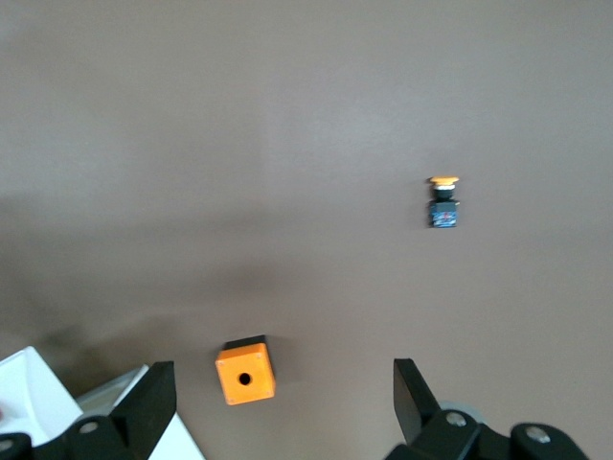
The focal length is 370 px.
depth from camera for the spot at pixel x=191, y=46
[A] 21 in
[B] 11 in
[A]
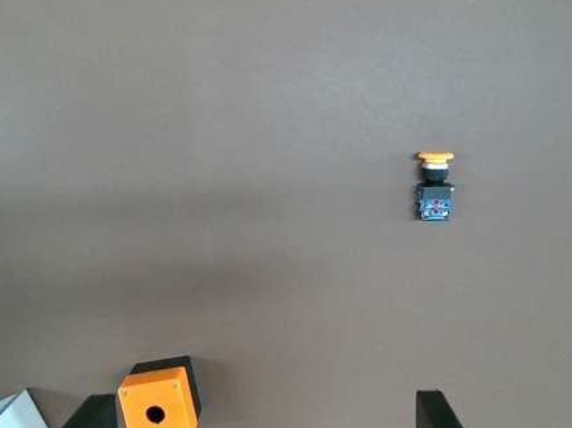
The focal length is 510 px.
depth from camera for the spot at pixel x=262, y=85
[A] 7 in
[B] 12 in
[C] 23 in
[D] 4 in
[C]
